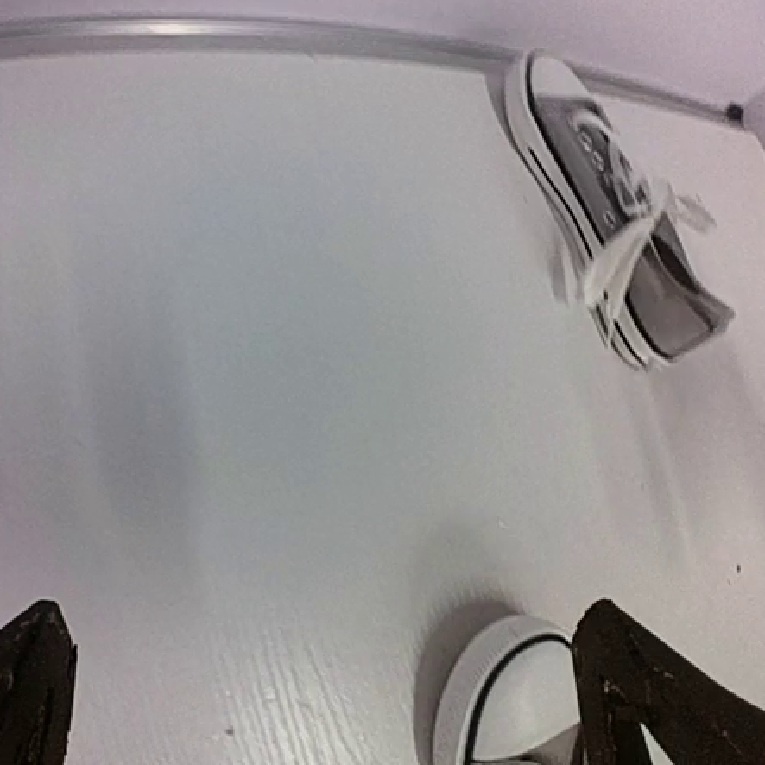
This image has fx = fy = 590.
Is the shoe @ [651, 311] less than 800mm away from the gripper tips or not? Yes.
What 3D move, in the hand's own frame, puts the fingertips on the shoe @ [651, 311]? 202mm to the right, 40mm down, 247mm forward.
